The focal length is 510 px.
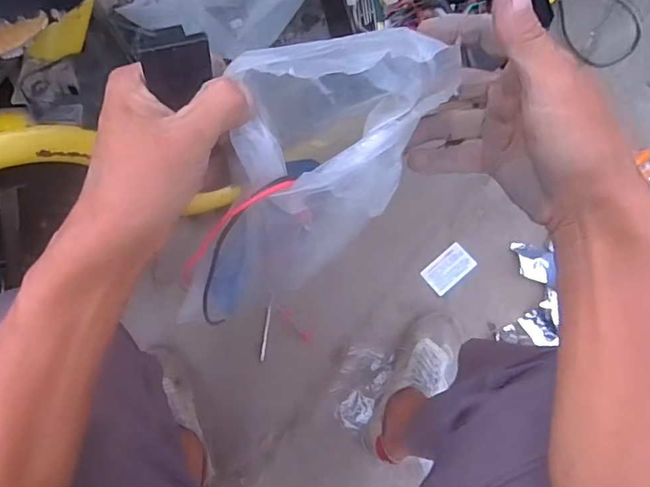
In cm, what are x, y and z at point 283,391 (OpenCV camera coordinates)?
(-7.2, 25.2, 84.9)

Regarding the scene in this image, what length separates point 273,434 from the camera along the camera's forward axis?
838 millimetres

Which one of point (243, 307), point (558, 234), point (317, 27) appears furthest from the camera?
point (317, 27)

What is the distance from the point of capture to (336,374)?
33.79 inches

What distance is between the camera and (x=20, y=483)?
0.278m

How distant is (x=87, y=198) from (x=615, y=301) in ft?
0.984

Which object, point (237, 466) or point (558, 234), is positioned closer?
point (558, 234)

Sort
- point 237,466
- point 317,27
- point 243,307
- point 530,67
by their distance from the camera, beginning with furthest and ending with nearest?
1. point 237,466
2. point 317,27
3. point 243,307
4. point 530,67

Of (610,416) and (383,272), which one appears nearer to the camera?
(610,416)

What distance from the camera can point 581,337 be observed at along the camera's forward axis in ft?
1.062

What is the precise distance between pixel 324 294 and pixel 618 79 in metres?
0.678

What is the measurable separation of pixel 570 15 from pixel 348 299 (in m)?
0.670

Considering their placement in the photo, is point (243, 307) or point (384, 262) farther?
point (384, 262)

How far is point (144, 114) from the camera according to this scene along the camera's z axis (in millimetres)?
259

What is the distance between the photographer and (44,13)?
0.894ft

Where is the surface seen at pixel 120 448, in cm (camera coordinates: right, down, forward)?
(-18.2, 18.3, 42.8)

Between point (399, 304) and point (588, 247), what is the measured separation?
60.1cm

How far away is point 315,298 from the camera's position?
859mm

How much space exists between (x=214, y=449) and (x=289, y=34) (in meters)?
0.633

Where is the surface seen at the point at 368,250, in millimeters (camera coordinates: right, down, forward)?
(72, 16, 899)

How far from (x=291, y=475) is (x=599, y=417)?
0.629 meters

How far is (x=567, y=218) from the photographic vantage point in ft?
1.044

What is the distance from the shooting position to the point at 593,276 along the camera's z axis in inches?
12.34
